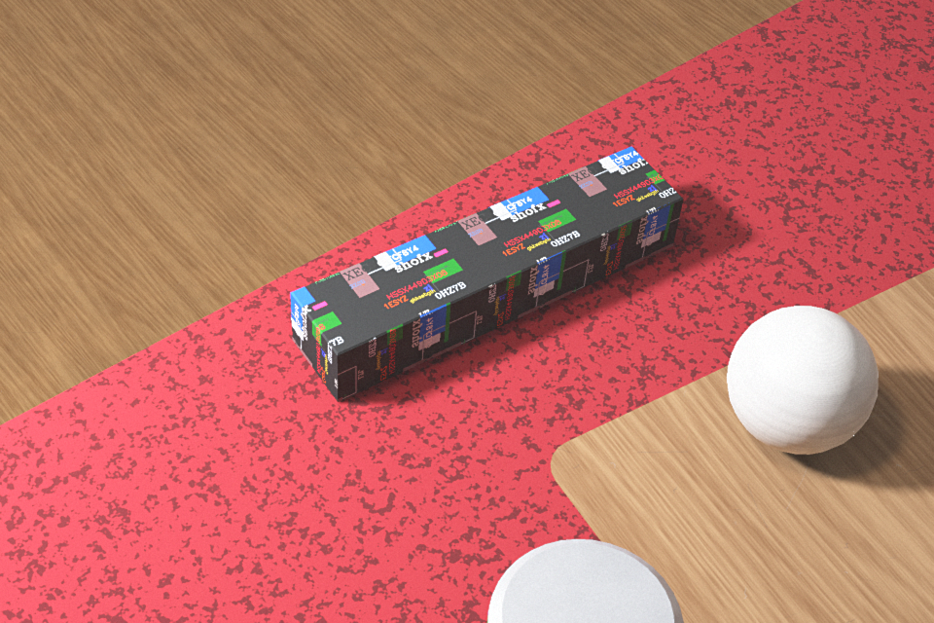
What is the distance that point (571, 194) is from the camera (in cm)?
77.6

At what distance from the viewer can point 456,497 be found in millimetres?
700

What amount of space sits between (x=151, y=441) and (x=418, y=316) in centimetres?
13.3

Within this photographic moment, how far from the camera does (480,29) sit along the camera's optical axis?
92.37 inches

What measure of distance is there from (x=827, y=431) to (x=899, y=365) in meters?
0.097

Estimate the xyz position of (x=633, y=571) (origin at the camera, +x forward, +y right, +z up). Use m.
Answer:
(0.538, 0.057, -0.089)

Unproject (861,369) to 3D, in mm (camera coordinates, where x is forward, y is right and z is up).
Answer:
(684, 171, -25)

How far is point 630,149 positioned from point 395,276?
0.149 metres

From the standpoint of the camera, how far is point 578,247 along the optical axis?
0.755 meters

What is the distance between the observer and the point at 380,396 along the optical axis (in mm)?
734

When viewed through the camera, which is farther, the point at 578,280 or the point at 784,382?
the point at 578,280

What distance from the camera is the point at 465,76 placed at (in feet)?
7.469

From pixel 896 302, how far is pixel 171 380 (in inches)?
14.12

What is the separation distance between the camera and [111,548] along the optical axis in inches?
26.50

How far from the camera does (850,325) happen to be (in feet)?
2.290

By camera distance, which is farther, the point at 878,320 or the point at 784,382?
the point at 878,320

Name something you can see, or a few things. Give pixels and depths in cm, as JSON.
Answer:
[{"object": "ball", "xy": [803, 380], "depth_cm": 67.7}]

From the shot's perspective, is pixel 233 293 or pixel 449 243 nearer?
pixel 449 243
